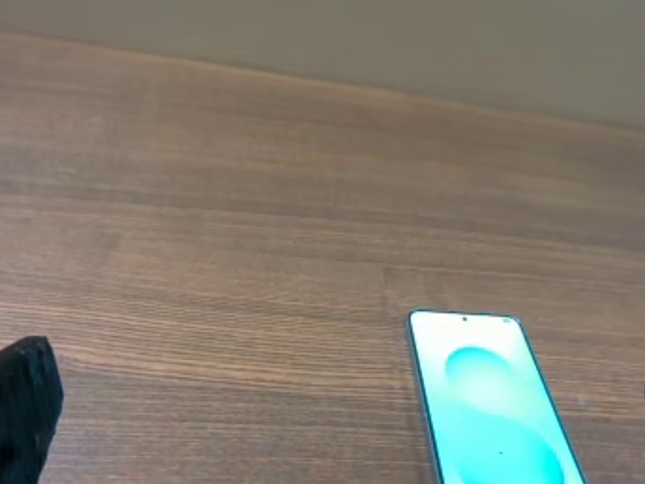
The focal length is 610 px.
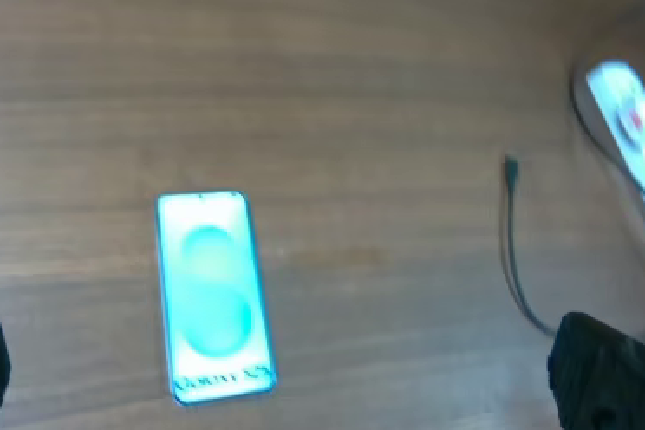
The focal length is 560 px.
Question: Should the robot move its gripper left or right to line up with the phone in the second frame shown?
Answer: Left

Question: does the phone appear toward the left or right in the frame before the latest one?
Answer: Right

